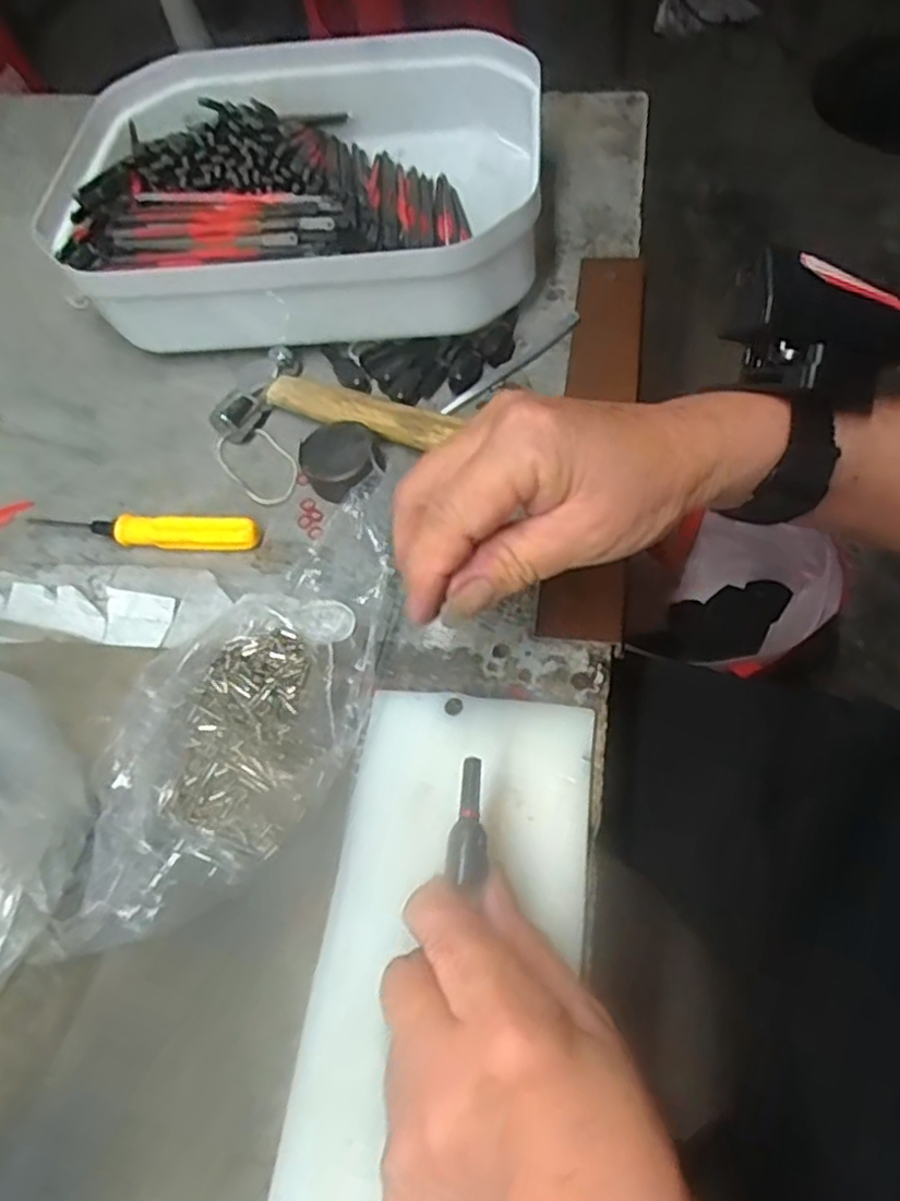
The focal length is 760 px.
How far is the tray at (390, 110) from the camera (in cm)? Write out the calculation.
Edge pixels: (36, 211), (541, 173)
Real span ≈ 30.4 cm
Apparent span = √((541 − 36)² + (211 − 173)²) = 506 px
Depth = focal length × real span / apparent span = 760 × 30.4 / 506 = 45.7 cm
